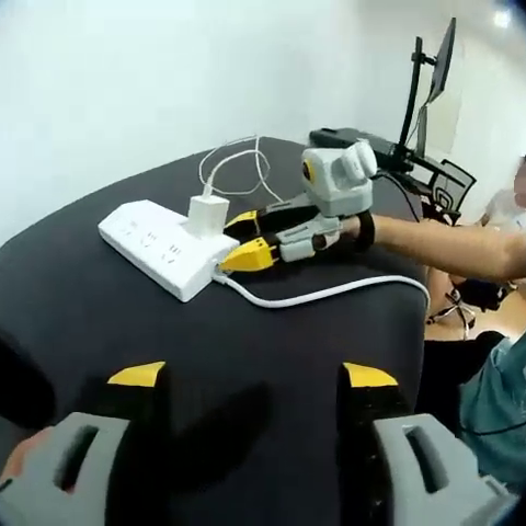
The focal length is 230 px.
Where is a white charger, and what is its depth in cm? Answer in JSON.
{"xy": [208, 215], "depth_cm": 25.7}
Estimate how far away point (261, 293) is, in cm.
25.8
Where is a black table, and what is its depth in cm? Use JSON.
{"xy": [113, 330], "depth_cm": 20.3}
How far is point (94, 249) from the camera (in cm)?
29.7
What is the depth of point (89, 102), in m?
0.323
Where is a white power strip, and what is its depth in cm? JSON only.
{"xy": [161, 248], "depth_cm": 25.7}
